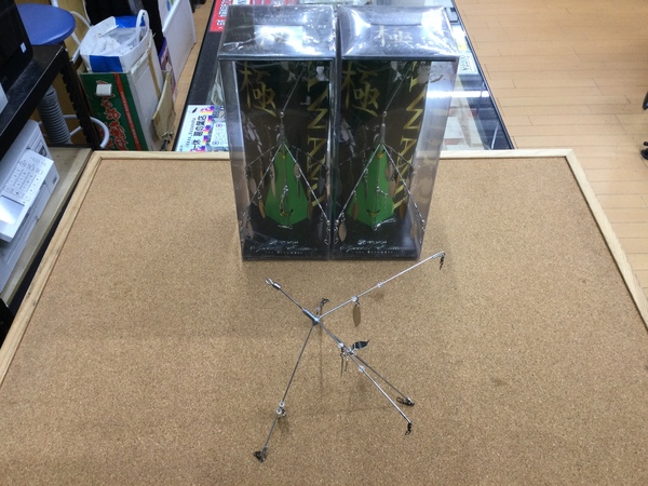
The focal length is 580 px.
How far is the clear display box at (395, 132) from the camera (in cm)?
55.3
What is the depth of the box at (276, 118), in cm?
55.2
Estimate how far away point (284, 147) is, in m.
0.51
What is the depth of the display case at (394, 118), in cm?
55.3
